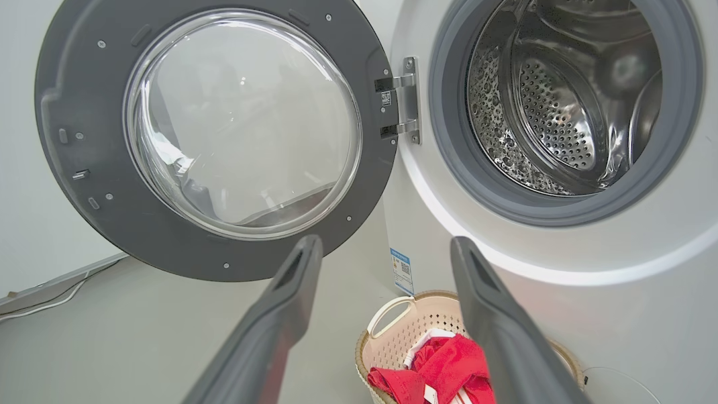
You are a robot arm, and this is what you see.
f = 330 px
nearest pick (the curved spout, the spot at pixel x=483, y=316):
not in view
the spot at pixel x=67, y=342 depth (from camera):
80.1cm
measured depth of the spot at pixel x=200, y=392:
5.7cm
